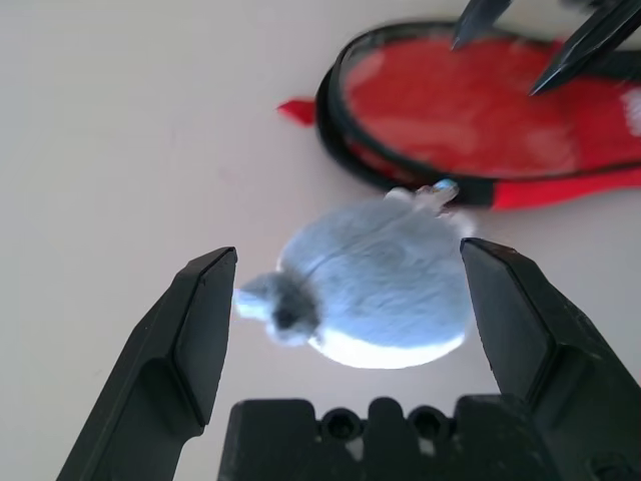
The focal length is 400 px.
farther from viewpoint the spot at pixel (444, 359) vs the spot at pixel (525, 246)	the spot at pixel (525, 246)
the spot at pixel (402, 55) depth value	30.3 cm
the spot at pixel (622, 442) z distance from camera	6.2 cm
distance between the spot at pixel (163, 265) and the spot at pixel (402, 55)	23.2 cm
the spot at pixel (163, 265) camera distance	22.4 cm
measured depth of the spot at pixel (354, 178)	25.3 cm
depth of the spot at pixel (135, 192)	25.1 cm
d(the spot at pixel (622, 442), the spot at pixel (444, 359))	13.2 cm
